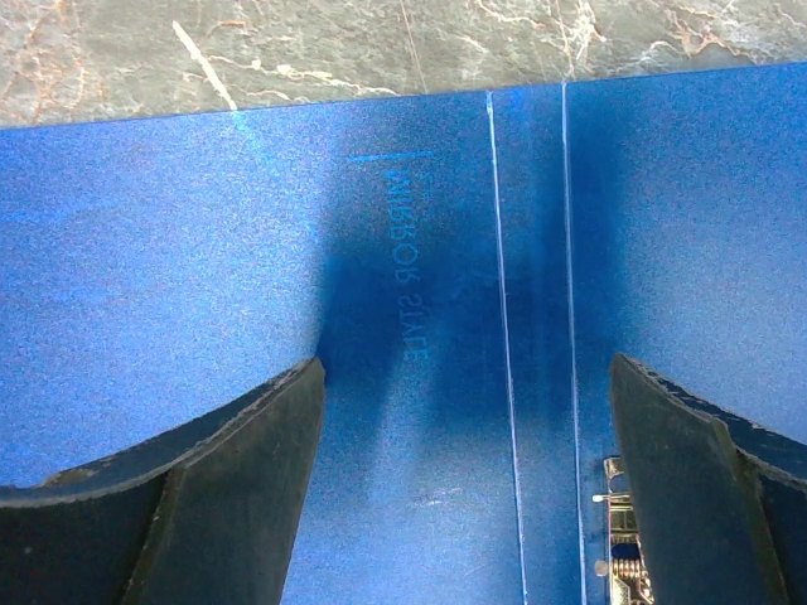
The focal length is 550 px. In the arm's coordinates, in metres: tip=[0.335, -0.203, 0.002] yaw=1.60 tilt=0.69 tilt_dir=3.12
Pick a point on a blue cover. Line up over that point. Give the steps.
Blue cover: pixel (725, 223)
Where the gripper would land: (465, 370)
Error right in the image ≈ 0.070 m
Error up in the image ≈ 0.040 m
Image right, in the arm's axes = (cos(yaw), sin(yaw)) = (cos(1.60), sin(1.60)) = (-0.029, 1.000)
Image up, in the arm's axes = (-sin(yaw), cos(yaw)) = (-1.000, -0.029)
Move = error right × image right + error up × image up = 0.070 × (-0.029, 1.000) + 0.040 × (-1.000, -0.029) = (-0.042, 0.069) m
Target = tip + move = (0.335, -0.203) + (-0.042, 0.069) = (0.293, -0.134) m
Length of the move = √((-0.042)² + 0.069²) = 0.081 m
Lined up to begin with (within 0.02 m)? 0.081 ≥ 0.02, so no
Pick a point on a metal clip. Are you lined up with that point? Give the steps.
Metal clip: pixel (622, 566)
Where the gripper would land: (465, 370)
Error right in the image ≈ 0.047 m
Error up in the image ≈ -0.062 m
Image right, in the arm's axes = (cos(yaw), sin(yaw)) = (cos(1.60), sin(1.60)) = (-0.029, 1.000)
Image up, in the arm's axes = (-sin(yaw), cos(yaw)) = (-1.000, -0.029)
Move = error right × image right + error up × image up = 0.047 × (-0.029, 1.000) + (-0.062) × (-1.000, -0.029) = (0.061, 0.049) m
Target = tip + move = (0.335, -0.203) + (0.061, 0.049) = (0.396, -0.154) m
Length of the move = √(0.061² + 0.049²) = 0.078 m
Lined up (within 0.02 m)? 0.078 ≥ 0.02, so no
